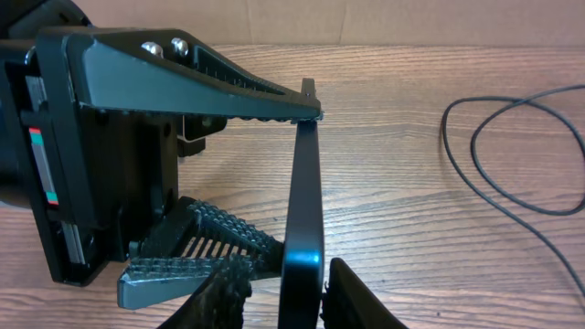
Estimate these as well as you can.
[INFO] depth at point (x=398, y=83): 0.46 m
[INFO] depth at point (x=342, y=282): 0.08 m
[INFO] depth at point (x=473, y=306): 0.33 m
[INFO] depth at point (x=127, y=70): 0.09 m
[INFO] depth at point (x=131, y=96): 0.09 m
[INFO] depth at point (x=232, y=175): 0.40 m
